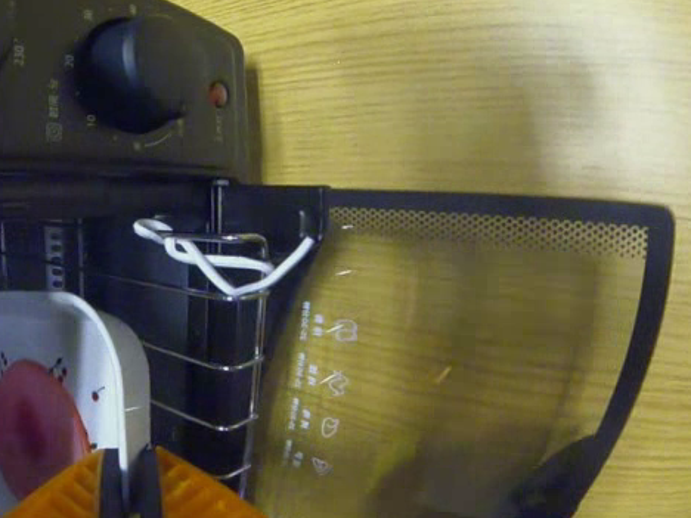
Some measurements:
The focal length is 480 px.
Checking: how far is the light wooden table @ column 431, row 5 from my camera right now?

164 millimetres

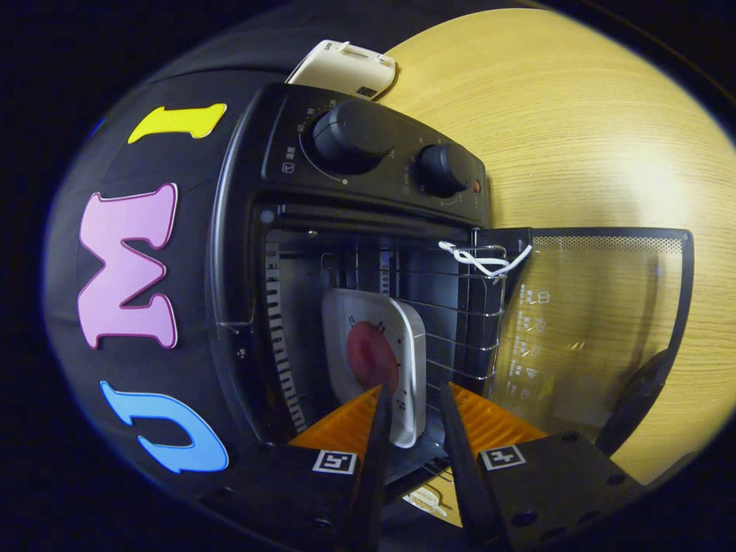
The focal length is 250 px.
Checking: how far is the spot at column 510, row 208 from my camera right now?

166 millimetres

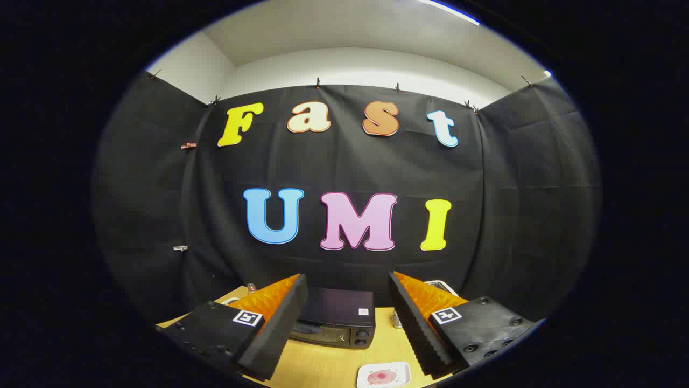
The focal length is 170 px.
Checking: how far is the spot at column 457, row 292 from my camera right now?

753 millimetres

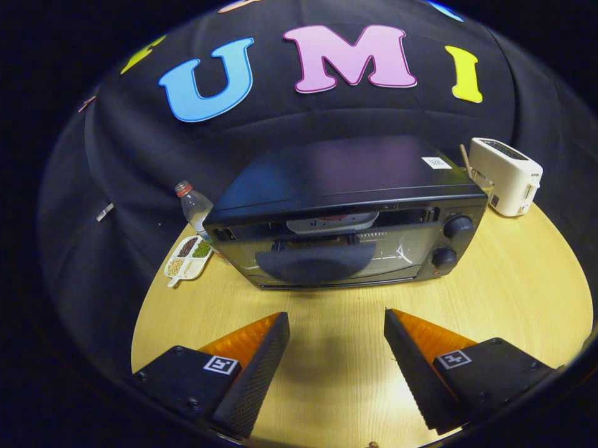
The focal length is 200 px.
Checking: how far is the spot at column 340, row 83 from my camera right now?

464 millimetres

